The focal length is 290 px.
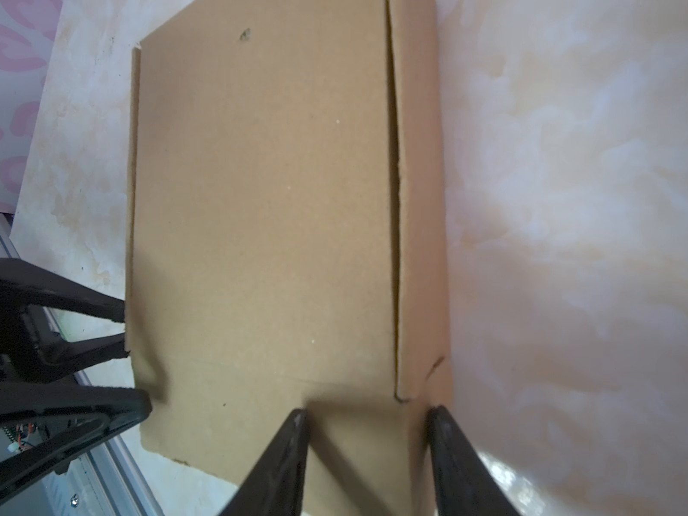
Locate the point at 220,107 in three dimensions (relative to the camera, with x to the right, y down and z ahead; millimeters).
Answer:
(-50, -57, 122)

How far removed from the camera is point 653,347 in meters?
0.09

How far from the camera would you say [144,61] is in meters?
0.15

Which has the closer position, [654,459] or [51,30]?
[654,459]

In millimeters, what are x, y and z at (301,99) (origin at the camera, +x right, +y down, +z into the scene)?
(-14, -50, 100)

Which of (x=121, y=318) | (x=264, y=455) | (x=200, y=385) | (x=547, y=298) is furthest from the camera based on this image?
(x=121, y=318)

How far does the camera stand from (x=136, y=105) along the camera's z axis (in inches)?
6.05

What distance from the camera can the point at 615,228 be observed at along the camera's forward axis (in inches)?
3.65

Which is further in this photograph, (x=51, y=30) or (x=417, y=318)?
(x=51, y=30)

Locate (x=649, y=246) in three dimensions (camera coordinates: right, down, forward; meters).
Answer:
(0.101, -0.004, 0.088)

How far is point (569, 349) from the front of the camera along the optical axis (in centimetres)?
9.8

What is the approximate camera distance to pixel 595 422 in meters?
0.09

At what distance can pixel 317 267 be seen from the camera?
0.308 ft

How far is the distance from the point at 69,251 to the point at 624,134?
0.46 m

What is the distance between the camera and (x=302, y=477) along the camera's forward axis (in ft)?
0.28

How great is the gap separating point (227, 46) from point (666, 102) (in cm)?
16.0

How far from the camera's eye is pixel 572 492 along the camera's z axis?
0.10 m

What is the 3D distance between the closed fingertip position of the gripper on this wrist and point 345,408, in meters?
0.01

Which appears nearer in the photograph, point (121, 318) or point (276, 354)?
point (276, 354)

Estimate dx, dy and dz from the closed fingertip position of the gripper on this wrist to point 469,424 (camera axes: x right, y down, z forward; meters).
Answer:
(0.045, 0.013, 0.021)

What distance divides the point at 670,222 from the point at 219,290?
0.524 ft

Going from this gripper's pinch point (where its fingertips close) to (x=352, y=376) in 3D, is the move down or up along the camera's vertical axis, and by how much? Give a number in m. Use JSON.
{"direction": "up", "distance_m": 0.017}

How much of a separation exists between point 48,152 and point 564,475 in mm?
559

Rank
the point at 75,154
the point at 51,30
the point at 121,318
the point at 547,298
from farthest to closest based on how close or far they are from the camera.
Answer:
the point at 51,30
the point at 75,154
the point at 121,318
the point at 547,298

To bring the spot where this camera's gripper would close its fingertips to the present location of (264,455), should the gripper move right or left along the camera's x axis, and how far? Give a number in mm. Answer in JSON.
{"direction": "left", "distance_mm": 26}

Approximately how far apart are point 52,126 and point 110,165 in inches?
6.73
